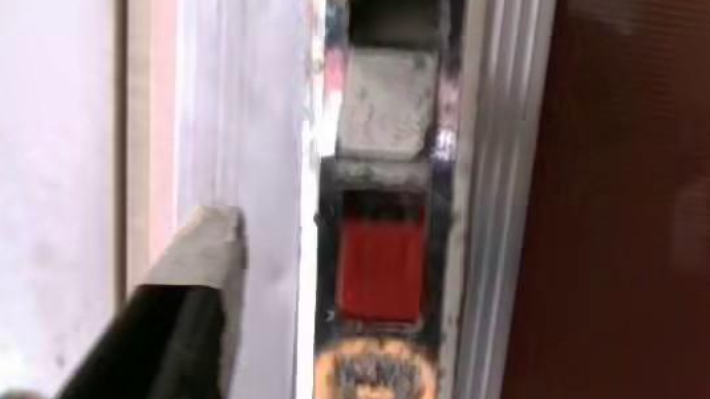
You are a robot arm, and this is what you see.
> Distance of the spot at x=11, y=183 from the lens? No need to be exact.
Depth: 0.42 meters.
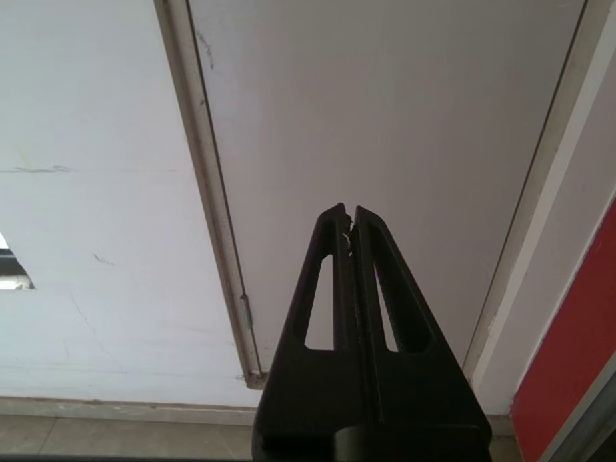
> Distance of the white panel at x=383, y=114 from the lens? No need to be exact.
Depth: 0.64 meters.
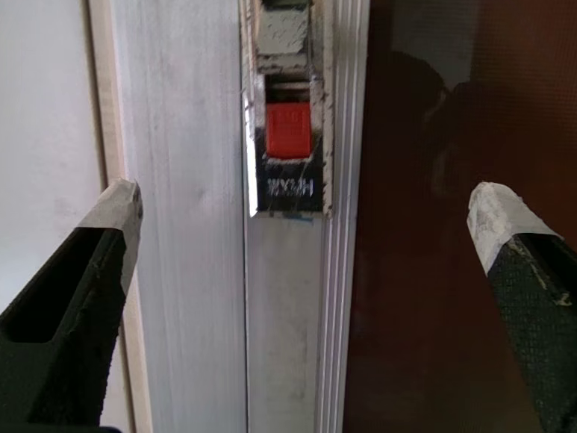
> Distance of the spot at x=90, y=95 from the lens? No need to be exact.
Depth: 0.36 meters.
